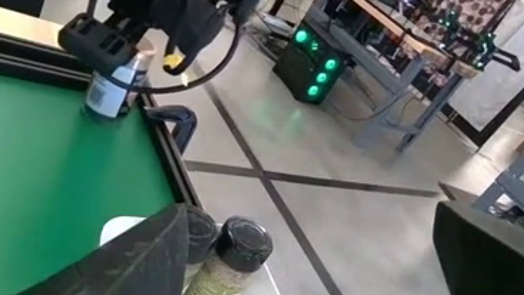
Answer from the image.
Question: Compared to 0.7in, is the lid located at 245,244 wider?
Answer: Yes

